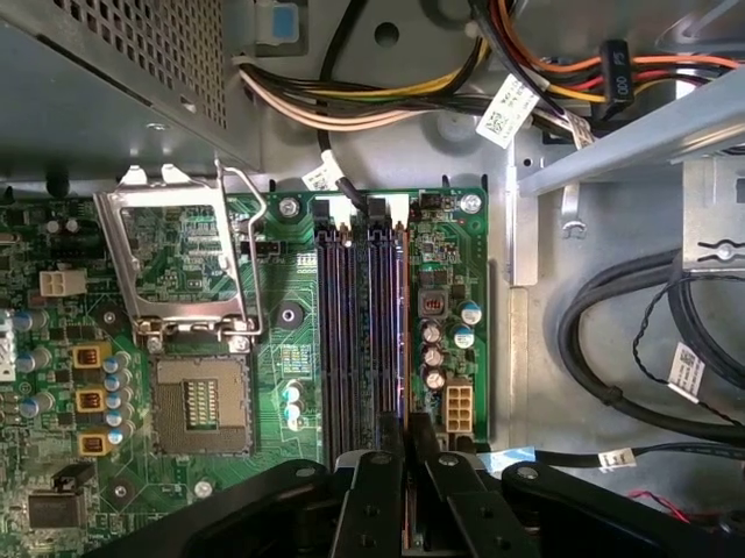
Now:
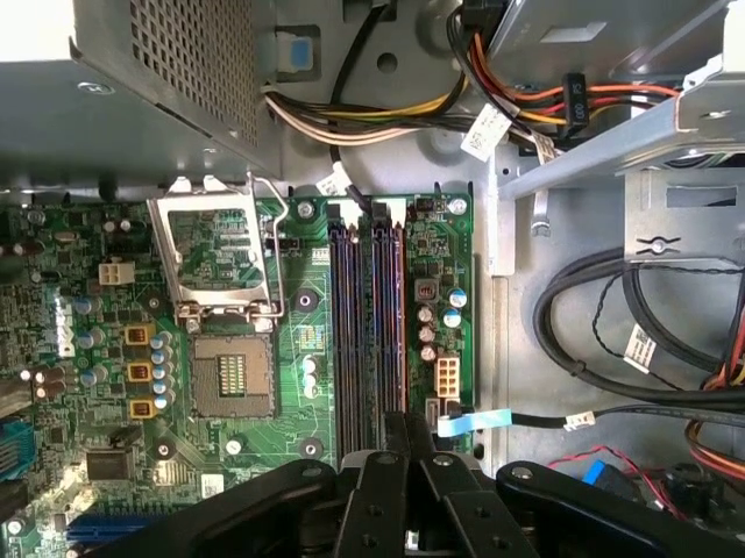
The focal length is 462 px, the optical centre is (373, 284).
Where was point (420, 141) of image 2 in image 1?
[426, 126]
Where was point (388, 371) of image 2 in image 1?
[387, 400]
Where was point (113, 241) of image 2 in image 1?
[59, 244]
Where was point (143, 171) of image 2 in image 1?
[93, 160]
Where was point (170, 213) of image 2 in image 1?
[125, 210]
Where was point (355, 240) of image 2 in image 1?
[348, 243]
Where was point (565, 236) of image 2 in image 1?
[595, 239]
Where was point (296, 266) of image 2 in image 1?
[278, 275]
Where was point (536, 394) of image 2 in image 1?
[560, 425]
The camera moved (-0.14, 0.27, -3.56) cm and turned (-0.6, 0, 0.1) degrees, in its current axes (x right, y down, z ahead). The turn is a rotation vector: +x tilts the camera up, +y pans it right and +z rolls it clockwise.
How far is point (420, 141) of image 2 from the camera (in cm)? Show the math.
In image 1: (426, 126)
Lens distortion: small
Without the rotation = (426, 126) rotated by (0.6, 0, -0.1) degrees = (426, 120)
Parallax in y = 120 − 141 = -21 px
Pixels from centre = 120 − 284 = -164 px
Depth = (focal length × move down − pixels from centre × move ahead) ÷ parallax = (462 × 0.27 − (-164) × (-3.56)) ÷ (-21) = (124.74 − 583.84) ÷ (-21) = -459.1 ÷ (-21) = 21.9 cm
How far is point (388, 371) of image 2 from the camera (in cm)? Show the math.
In image 1: (387, 400)
Lens distortion: small
Without the rotation = (387, 400) rotated by (0.6, 0, -0.1) degrees = (387, 395)
Parallax in y = 395 − 371 = 24 px
Pixels from centre = 395 − 284 = 111 px
Depth = (focal length × move down − pixels from centre × move ahead) ÷ parallax = (462 × 0.27 − 111 × (-3.56)) ÷ 24 = (124.74 − (-395.16)) ÷ 24 = 519.9 ÷ 24 = 21.7 cm
